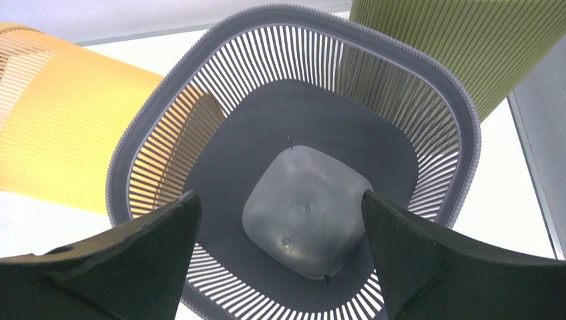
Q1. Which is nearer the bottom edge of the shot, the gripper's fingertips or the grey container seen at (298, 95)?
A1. the gripper's fingertips

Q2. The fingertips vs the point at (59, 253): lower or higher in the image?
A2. higher

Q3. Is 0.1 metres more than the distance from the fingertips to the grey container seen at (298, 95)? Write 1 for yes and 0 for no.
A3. 0

